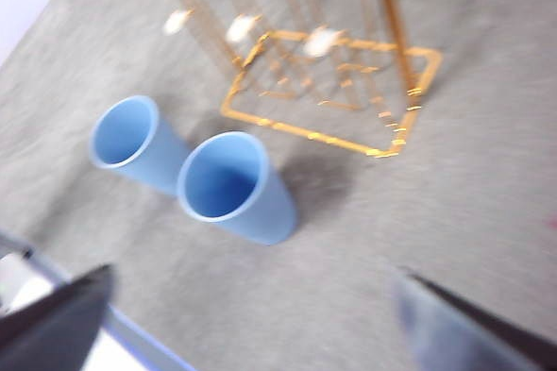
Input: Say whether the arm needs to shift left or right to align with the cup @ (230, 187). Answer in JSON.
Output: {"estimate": "left"}
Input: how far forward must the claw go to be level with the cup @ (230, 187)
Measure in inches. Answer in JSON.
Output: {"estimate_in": 10.9}
